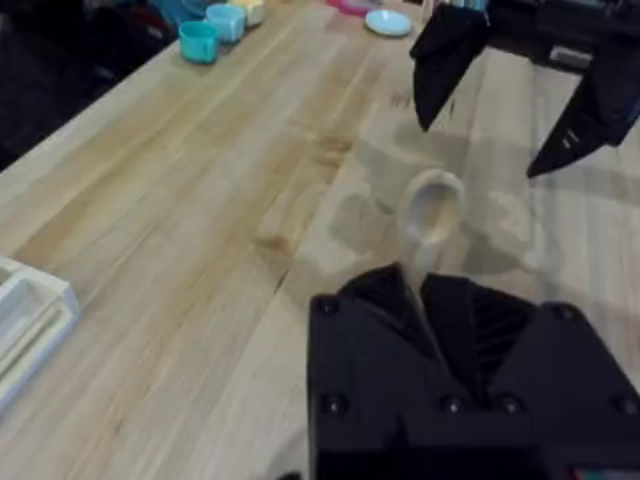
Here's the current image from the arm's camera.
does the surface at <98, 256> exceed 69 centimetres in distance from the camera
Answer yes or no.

no

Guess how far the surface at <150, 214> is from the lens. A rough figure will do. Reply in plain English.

Estimated at 48 centimetres.

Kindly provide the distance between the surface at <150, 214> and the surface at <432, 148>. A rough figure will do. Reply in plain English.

35 centimetres

